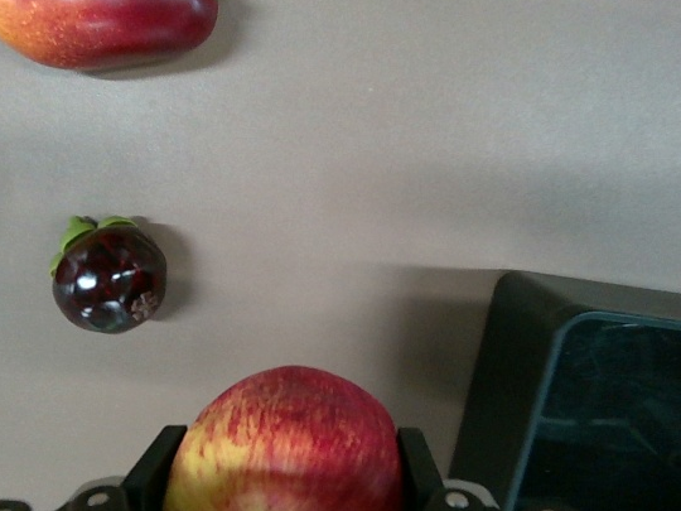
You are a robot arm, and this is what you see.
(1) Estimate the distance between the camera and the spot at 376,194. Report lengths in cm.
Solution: 28.8cm
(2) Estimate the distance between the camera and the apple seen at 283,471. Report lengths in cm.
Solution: 11.3cm
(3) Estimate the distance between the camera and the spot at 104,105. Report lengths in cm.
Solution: 27.6cm
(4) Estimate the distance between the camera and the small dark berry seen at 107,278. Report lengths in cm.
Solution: 24.7cm
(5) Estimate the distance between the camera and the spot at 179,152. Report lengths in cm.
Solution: 28.2cm
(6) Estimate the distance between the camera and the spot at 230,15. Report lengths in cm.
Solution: 26.6cm
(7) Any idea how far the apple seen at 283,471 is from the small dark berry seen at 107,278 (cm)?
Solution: 17.6cm
